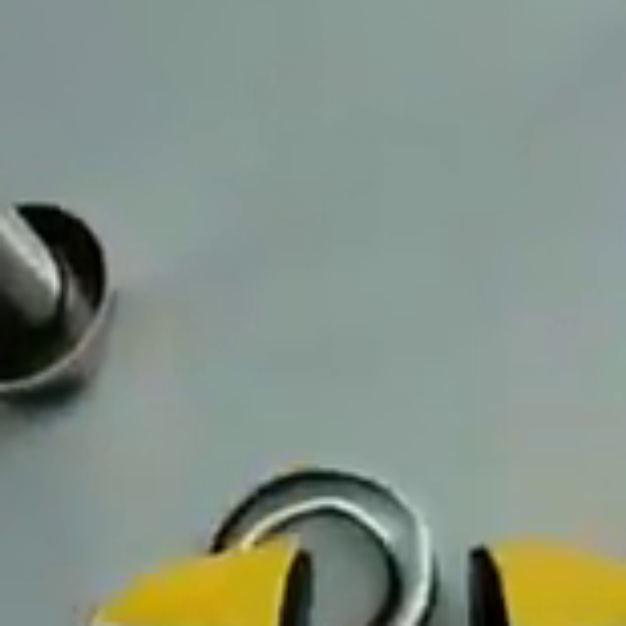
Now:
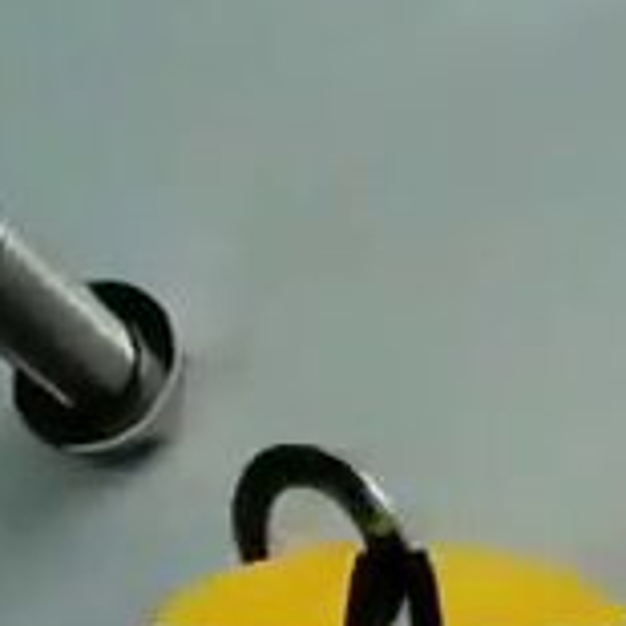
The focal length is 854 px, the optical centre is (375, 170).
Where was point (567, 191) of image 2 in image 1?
[558, 164]
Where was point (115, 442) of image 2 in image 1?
[33, 381]
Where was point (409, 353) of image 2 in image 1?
[370, 321]
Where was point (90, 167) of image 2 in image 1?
[50, 92]
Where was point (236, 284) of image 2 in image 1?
[189, 228]
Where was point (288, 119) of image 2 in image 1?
[265, 60]
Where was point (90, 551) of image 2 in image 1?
[0, 503]
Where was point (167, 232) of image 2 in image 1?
[122, 166]
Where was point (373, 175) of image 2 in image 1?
[350, 127]
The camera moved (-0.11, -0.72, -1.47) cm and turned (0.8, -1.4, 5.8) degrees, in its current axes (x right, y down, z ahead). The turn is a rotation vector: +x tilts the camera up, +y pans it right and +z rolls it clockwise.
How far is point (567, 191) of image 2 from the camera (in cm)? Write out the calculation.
Match in image 1: (558, 164)
Lens distortion: small
Corrected for the turn = (558, 164) rotated by (-0.8, 1.4, -5.8) degrees = (579, 156)
Shift in y = 156 - 191 = -35 px
Pixels from centre = 156 - 170 = -14 px
Depth = (focal length · move down - pixels from centre · move ahead) / shift = (854 · (-0.72) - (-14) · (-1.47)) / (-35) = (-614.88 - 20.58) / (-35) = -635.46 / (-35) = 18.2 cm
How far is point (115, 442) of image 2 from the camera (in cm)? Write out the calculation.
Match in image 1: (33, 381)
Lens distortion: too large to triangulate
Depth by eye ≈ 15.1 cm
